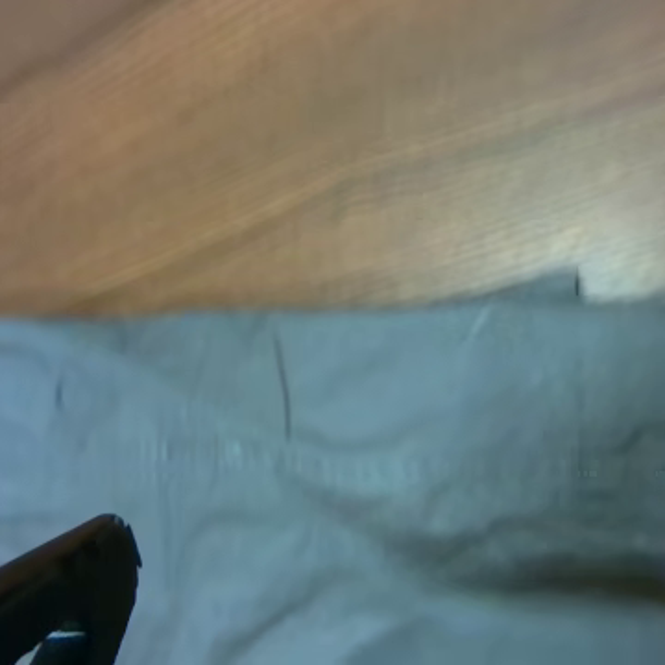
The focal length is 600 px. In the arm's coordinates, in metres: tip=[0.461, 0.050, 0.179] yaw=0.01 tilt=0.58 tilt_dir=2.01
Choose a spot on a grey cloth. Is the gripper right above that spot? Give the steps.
Grey cloth: pixel (386, 473)
Spot straight below the gripper: (524, 442)
Offset right in the image ≈ -0.067 m
Offset up in the image ≈ -0.017 m
Image right, in the arm's axes = (cos(yaw), sin(yaw)) = (cos(0.01), sin(0.01)) = (1.000, 0.010)
Image up, in the arm's axes = (-sin(yaw), cos(yaw)) = (-0.010, 1.000)
Move = offset right × image right + offset up × image up = -0.067 × (1.000, 0.010) + (-0.017) × (-0.010, 1.000) = (-0.067, -0.018) m
New position = tip + move = (0.461, 0.050) + (-0.067, -0.018) = (0.394, 0.032) m
Distance to move = √((-0.067)² + (-0.018)²) = 0.069 m
Lined up (within 0.02 m)? 0.069 ≥ 0.02, so no
